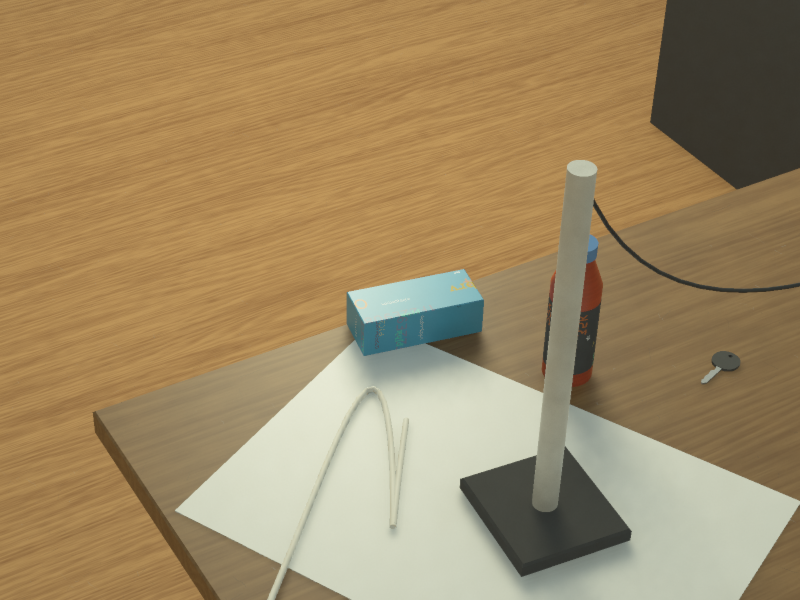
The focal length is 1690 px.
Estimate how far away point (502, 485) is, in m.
1.450
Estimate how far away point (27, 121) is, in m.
3.556
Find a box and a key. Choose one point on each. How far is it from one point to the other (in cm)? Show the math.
Box: pixel (414, 312), depth ≈ 159.5 cm
Key: pixel (722, 364), depth ≈ 160.6 cm
Gap in the image plane ≈ 29.7 cm
Depth gap = 160.6 − 159.5 = 1.1 cm
Distance = √(gap in the image plane² + depth gap²) = √(29.7² + 1.1²) = 29.7 cm
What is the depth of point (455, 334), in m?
1.628
